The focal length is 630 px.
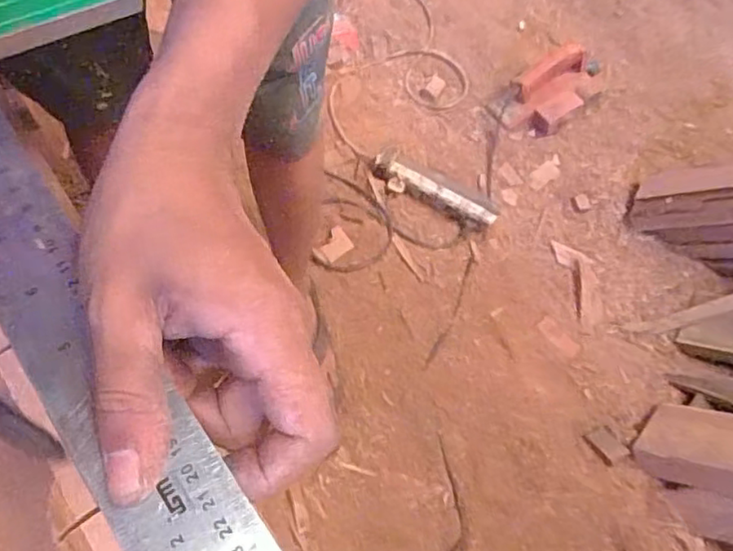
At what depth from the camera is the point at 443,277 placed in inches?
47.85

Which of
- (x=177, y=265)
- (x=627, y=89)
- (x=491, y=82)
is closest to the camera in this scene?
(x=177, y=265)

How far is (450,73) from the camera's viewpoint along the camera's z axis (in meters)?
1.553

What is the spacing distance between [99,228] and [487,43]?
1654 millimetres

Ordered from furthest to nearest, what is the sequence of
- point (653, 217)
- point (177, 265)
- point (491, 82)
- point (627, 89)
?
point (627, 89), point (491, 82), point (653, 217), point (177, 265)

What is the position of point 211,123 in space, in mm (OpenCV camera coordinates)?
(-59, -57, 229)

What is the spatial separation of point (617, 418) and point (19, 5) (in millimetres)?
1098

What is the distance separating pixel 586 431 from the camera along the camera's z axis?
1.118 m

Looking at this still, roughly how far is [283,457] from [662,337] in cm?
127.0

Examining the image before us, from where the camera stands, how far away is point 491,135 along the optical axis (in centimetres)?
144.7

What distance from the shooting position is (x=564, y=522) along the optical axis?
3.383 feet

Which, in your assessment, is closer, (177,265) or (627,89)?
(177,265)

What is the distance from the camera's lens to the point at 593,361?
1213mm

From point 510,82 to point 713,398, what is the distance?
77.8 centimetres

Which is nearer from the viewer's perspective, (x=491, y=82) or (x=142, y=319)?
(x=142, y=319)

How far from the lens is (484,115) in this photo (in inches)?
57.89

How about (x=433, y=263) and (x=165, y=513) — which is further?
(x=433, y=263)

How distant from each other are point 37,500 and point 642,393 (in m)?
1.090

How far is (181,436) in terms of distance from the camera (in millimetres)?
203

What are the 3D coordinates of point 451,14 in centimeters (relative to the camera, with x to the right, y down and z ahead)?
(21.1, -70.0, 173.6)

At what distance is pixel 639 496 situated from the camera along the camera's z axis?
106.9 cm

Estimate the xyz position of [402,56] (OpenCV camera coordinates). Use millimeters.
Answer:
(74, -530, 1552)
